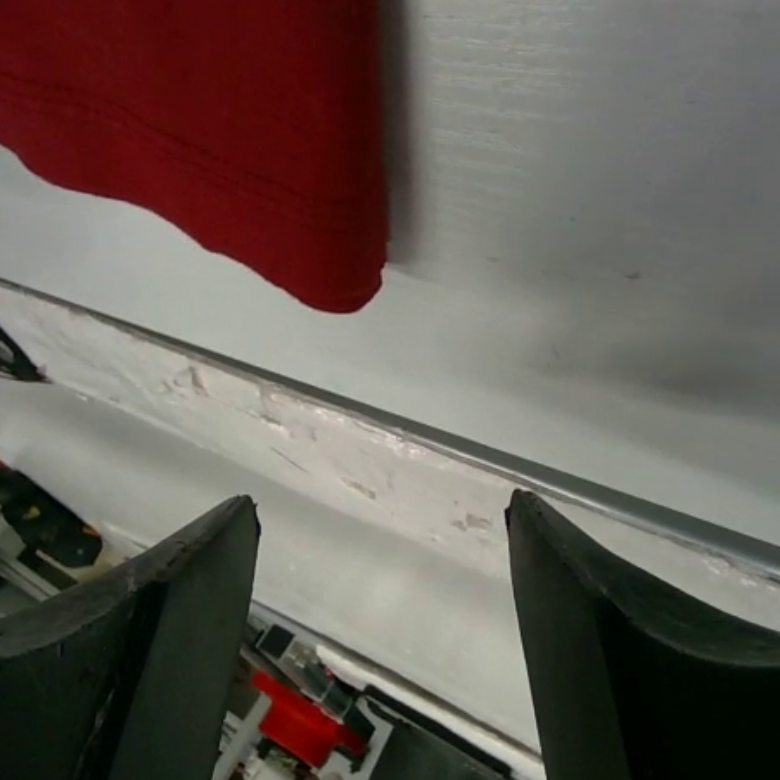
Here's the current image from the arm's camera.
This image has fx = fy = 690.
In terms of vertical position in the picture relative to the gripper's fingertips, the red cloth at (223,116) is further up.
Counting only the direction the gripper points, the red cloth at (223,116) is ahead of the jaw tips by 5.0 cm.
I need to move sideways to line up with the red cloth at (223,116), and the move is 3.0 cm to the left.
